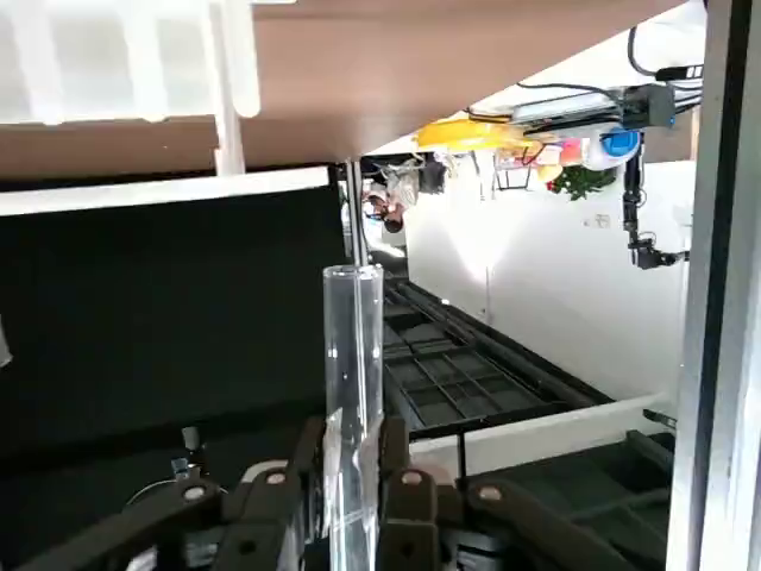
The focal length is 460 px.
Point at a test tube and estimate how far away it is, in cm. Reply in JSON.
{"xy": [352, 288], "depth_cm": 13.5}
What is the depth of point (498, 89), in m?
0.504
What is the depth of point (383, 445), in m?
0.129
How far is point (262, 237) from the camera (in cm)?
136.4
